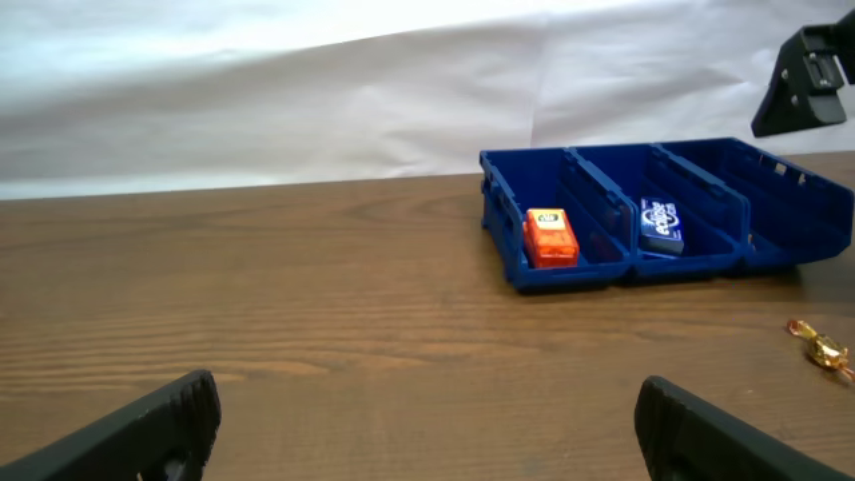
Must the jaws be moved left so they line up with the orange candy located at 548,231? No.
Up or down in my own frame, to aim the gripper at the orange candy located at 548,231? Down.
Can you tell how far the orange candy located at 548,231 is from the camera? 391 mm.
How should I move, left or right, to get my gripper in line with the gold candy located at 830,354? Right.
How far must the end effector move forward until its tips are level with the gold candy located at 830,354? 186 mm.
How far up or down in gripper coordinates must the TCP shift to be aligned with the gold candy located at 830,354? Down by 135 mm.
